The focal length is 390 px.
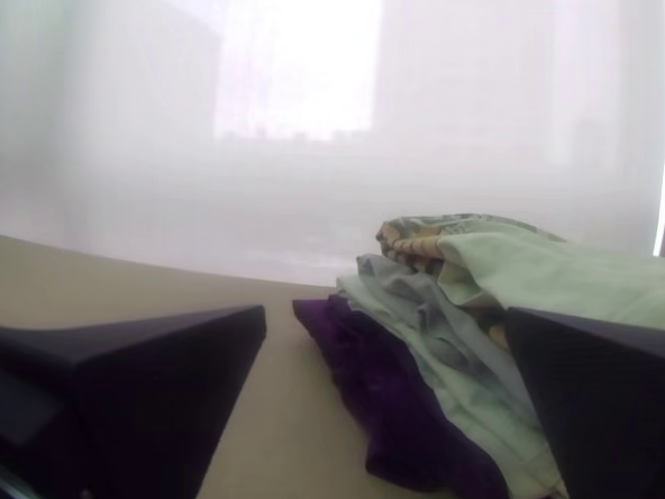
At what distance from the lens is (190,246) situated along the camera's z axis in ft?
2.40

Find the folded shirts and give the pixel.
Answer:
(567,274)

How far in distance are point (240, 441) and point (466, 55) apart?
641mm

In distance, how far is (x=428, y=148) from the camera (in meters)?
0.62

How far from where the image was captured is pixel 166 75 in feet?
2.15

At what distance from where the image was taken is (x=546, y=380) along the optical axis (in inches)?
3.10

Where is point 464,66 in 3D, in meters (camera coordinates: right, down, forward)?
(0.219, -0.312, 0.578)

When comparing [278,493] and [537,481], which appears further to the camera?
[278,493]

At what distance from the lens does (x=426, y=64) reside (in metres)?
0.59

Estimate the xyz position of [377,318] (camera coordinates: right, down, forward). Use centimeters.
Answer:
(3.6, 5.6, 30.7)

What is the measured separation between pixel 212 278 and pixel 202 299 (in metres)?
0.08

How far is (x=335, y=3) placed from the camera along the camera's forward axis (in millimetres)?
581

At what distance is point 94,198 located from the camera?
2.446 feet

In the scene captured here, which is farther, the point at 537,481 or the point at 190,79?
the point at 190,79

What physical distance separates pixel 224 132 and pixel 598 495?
71.4 centimetres

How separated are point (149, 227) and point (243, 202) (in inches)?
8.83

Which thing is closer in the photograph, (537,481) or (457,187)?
(537,481)

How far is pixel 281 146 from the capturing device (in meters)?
0.66
